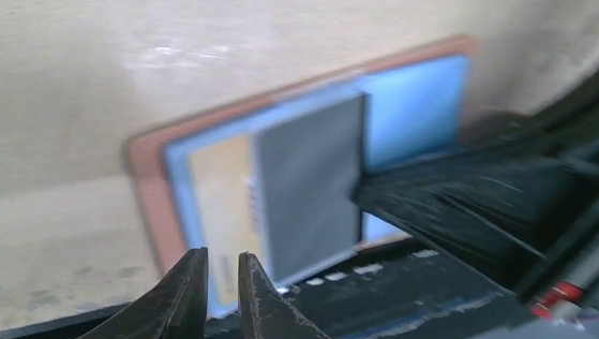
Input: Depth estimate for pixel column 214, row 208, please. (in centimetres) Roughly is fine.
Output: It's 18 cm away.
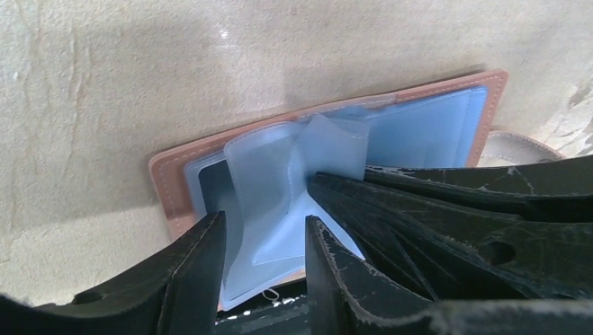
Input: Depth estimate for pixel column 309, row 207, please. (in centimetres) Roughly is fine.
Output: It's 18 cm away.
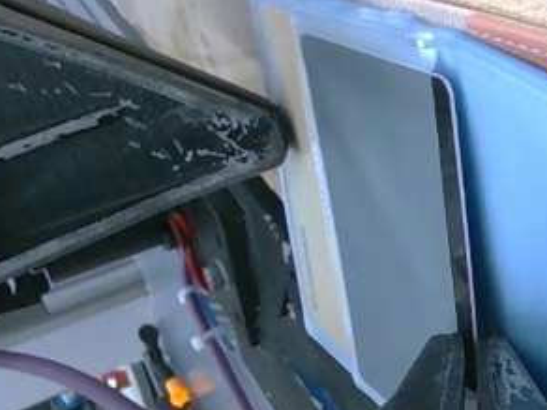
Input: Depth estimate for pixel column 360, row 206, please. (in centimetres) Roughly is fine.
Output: It's 17 cm away.
